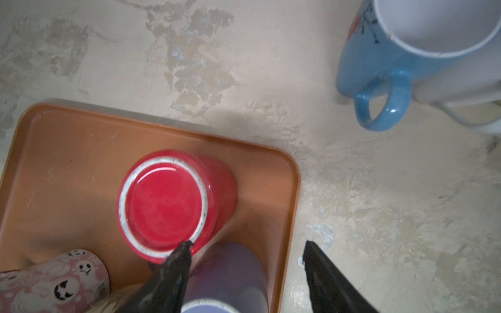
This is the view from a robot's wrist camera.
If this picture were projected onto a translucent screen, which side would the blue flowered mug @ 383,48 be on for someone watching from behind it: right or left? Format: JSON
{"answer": "left"}
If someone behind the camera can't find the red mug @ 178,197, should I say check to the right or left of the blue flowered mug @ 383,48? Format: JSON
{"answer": "left"}
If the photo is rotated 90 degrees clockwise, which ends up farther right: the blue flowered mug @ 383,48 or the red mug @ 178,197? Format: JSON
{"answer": "the blue flowered mug"}
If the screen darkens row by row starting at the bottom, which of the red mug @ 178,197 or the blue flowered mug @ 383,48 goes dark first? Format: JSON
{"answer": "the red mug"}
